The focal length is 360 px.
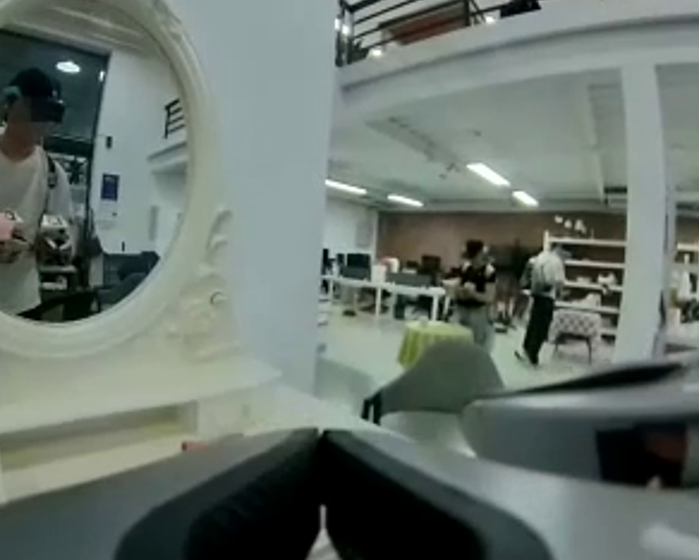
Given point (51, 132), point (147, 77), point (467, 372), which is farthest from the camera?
point (467, 372)

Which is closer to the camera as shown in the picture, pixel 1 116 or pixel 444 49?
pixel 1 116

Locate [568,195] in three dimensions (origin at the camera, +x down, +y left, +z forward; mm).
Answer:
(-1305, -3538, 5309)

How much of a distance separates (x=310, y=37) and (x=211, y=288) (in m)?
0.74

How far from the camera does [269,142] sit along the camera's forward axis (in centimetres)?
80.5

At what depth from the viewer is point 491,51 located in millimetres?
2314

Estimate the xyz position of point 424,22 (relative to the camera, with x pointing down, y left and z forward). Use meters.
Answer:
(-2.342, -0.740, 2.837)

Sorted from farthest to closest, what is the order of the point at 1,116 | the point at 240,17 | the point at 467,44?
the point at 467,44 > the point at 240,17 > the point at 1,116

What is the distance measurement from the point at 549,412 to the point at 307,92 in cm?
98.1

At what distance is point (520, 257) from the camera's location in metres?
5.38

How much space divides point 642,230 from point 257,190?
2394mm

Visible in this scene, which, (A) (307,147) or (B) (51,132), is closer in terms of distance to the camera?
(B) (51,132)

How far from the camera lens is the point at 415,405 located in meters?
1.31

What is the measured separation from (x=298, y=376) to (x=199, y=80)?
30.48 inches

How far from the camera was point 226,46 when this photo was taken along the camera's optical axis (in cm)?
65.7

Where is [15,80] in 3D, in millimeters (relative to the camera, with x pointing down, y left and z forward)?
(-317, 534, 388)

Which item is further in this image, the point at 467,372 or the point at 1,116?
the point at 467,372

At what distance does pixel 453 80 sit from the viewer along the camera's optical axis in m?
2.57

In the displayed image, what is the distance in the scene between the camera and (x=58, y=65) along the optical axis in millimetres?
441

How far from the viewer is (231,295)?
75.3 cm

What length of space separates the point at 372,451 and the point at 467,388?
1.35m

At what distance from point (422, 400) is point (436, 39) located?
269.4 centimetres

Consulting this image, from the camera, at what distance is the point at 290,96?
0.85 metres
